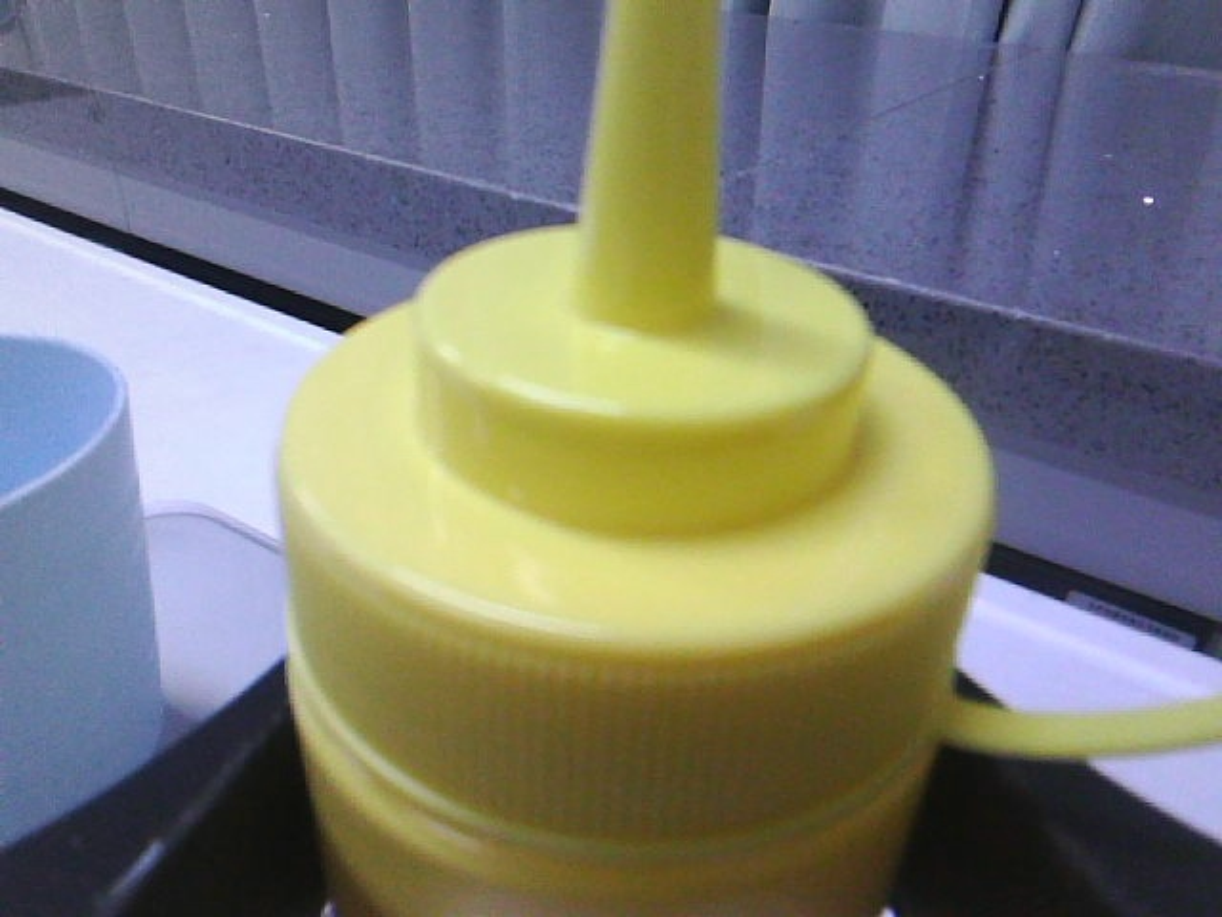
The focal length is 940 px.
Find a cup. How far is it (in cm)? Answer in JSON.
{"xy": [79, 640], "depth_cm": 17.0}
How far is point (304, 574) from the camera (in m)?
0.066
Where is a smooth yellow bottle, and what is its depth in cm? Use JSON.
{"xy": [638, 526], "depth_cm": 6.4}
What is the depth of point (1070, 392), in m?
0.290
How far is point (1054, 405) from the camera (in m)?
0.294
